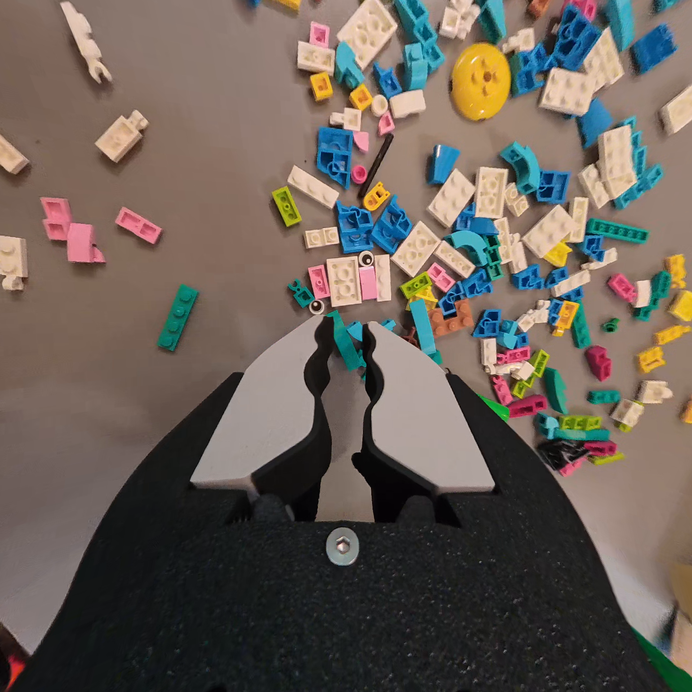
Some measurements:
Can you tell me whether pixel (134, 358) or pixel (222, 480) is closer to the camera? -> Pixel (222, 480)
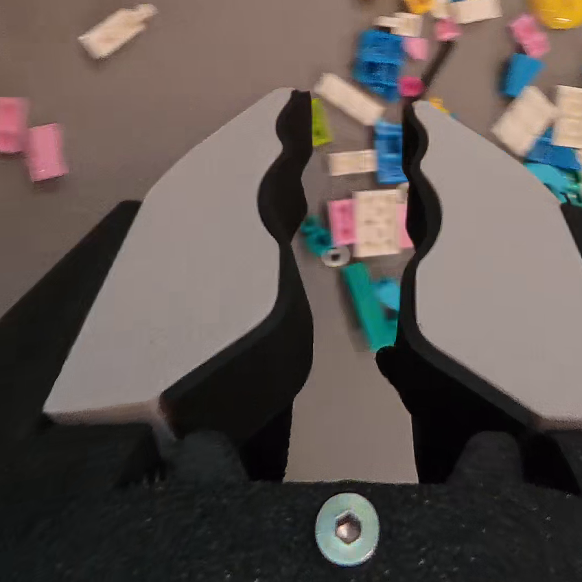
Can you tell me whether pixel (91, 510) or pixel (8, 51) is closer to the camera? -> Pixel (91, 510)
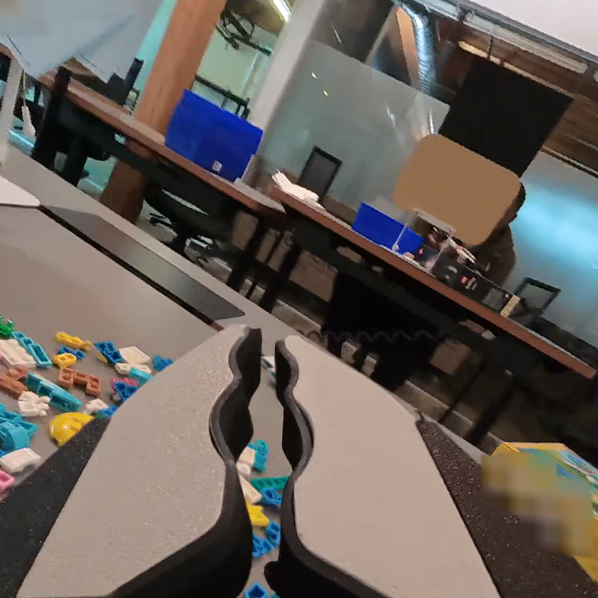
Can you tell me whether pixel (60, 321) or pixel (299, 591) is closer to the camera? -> Pixel (299, 591)
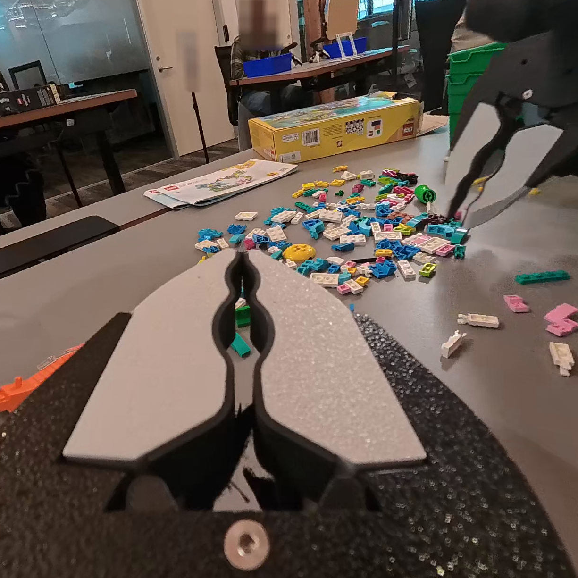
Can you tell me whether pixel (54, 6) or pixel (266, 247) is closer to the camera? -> Pixel (266, 247)
